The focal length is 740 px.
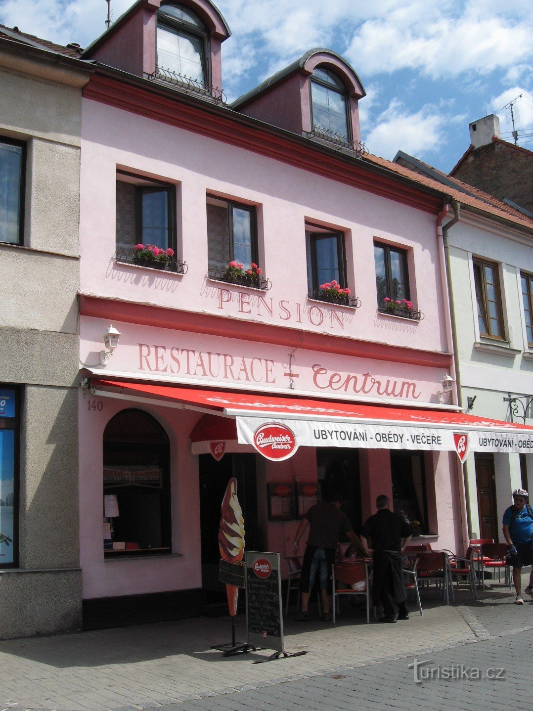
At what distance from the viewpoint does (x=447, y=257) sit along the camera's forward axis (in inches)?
605

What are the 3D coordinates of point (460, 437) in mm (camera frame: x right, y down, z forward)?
(2819, 1199, 10762)

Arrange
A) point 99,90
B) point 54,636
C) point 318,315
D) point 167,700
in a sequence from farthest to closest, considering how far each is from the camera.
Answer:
point 318,315 → point 99,90 → point 54,636 → point 167,700

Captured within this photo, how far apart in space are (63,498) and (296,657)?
3433mm

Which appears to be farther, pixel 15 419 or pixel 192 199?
pixel 192 199

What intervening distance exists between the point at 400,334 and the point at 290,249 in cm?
304

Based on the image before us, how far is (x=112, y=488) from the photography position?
32.5ft

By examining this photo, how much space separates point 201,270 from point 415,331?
17.1 feet

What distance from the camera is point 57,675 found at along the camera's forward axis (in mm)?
6765

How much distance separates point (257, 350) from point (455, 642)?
519 centimetres

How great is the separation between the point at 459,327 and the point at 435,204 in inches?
102

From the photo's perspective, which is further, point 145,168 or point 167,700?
point 145,168

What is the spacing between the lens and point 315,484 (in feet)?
41.1

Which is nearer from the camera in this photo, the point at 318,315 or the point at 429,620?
the point at 429,620

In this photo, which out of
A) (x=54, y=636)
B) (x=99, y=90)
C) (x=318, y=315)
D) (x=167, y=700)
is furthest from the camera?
(x=318, y=315)

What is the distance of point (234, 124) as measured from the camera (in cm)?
1179

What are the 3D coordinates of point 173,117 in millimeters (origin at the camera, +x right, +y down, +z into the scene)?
(-1396, -3557, 11109)

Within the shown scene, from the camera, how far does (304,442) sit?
27.2 ft

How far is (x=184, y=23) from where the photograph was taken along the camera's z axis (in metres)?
11.9

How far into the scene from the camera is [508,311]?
54.5 feet

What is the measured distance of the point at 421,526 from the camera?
14.2m

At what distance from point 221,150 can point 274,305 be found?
2600 millimetres

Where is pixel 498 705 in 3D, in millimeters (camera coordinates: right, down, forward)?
(1801, 2723, 5714)
